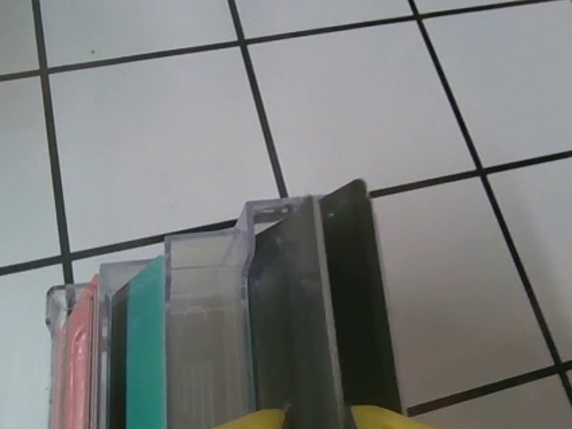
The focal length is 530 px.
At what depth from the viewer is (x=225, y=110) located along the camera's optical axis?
0.268 meters

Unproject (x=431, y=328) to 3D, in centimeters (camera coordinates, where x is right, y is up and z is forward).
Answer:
(6.4, -5.1, 23.0)

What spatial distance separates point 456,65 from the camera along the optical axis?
28.8 centimetres

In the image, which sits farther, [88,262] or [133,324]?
[88,262]

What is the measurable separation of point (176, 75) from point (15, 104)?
7.8 centimetres

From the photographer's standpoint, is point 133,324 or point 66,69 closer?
point 133,324

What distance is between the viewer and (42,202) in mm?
243

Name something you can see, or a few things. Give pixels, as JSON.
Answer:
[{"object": "clear plastic organiser", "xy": [209, 318]}]

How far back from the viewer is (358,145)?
0.264 metres

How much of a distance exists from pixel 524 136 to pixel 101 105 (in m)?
0.214

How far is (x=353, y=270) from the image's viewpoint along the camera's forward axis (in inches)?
4.83

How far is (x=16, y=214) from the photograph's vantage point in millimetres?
240

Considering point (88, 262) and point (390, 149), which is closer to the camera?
point (88, 262)

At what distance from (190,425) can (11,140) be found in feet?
0.581

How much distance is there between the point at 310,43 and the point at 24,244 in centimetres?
17.2

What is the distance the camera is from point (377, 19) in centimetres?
29.7

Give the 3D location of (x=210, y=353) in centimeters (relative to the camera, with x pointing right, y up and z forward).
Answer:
(-2.1, -4.0, 15.1)

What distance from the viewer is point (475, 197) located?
10.12 inches
